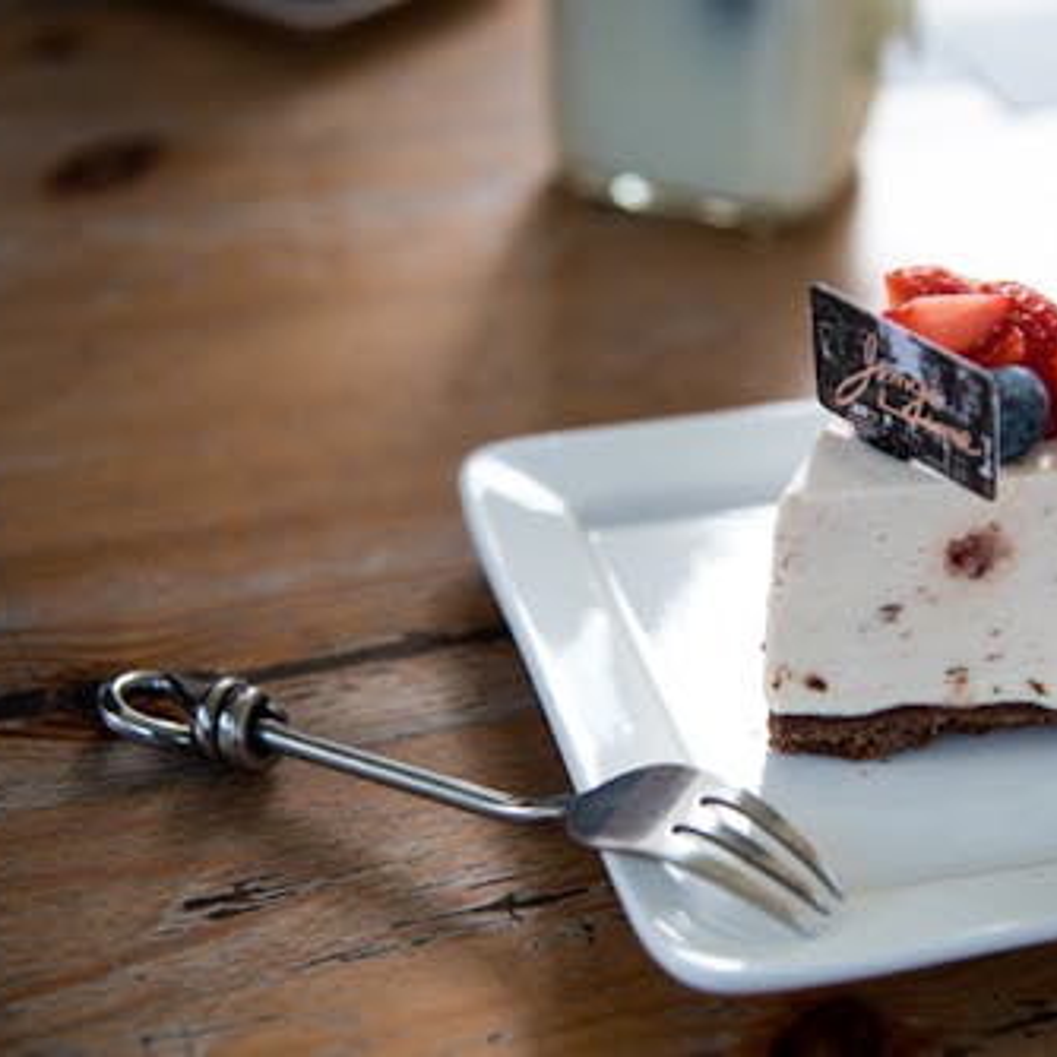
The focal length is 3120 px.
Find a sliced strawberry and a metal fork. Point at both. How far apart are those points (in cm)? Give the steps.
Sliced strawberry: pixel (960, 324), depth ≈ 58.5 cm
Metal fork: pixel (593, 818), depth ≈ 56.1 cm
Offset in the image plane ≈ 11.3 cm
Depth offset = 58.5 - 56.1 = 2.4 cm
Straight-line distance = √(offset in the image plane² + depth offset²) = √(11.3² + 2.4²) = 11.6 cm
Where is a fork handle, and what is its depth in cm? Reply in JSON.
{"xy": [270, 738], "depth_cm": 59.0}
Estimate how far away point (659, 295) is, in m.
0.78
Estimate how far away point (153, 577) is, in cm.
66.0
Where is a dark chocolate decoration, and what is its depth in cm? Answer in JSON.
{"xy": [906, 394], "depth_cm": 57.6}
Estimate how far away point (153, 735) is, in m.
0.59
